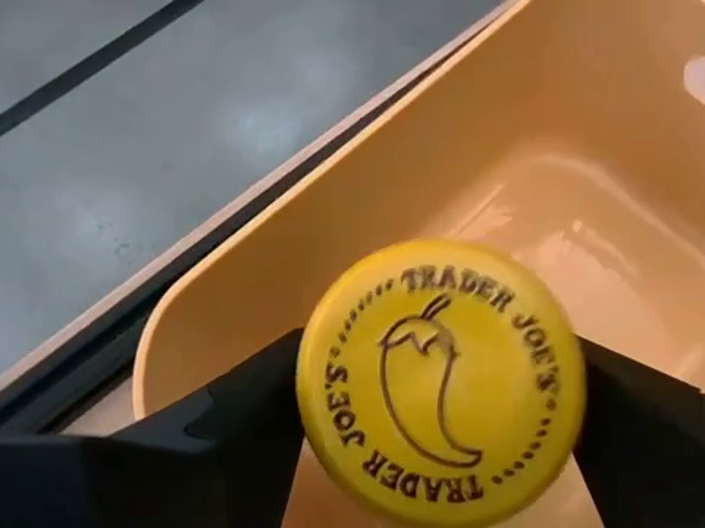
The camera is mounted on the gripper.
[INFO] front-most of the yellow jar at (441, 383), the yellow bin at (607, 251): the yellow jar
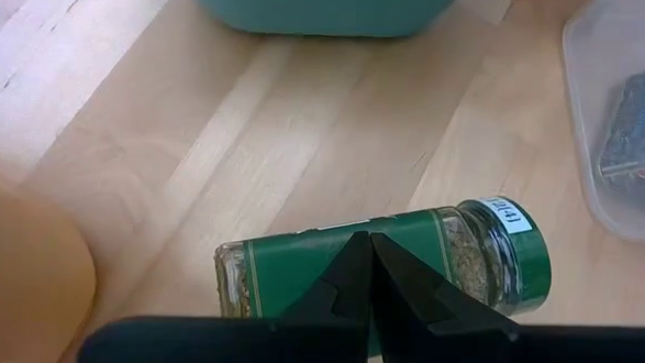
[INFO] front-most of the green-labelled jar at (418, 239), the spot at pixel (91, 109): the green-labelled jar at (418, 239)
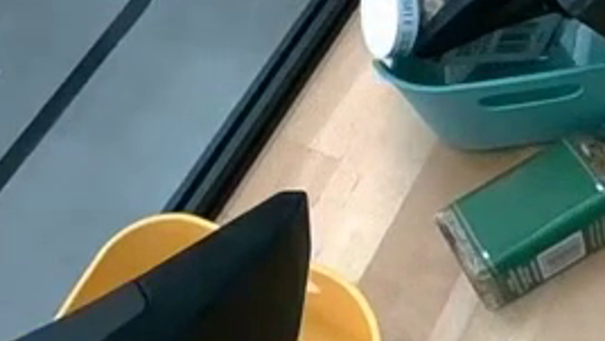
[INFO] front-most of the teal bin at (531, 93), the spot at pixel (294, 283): the spot at pixel (294, 283)
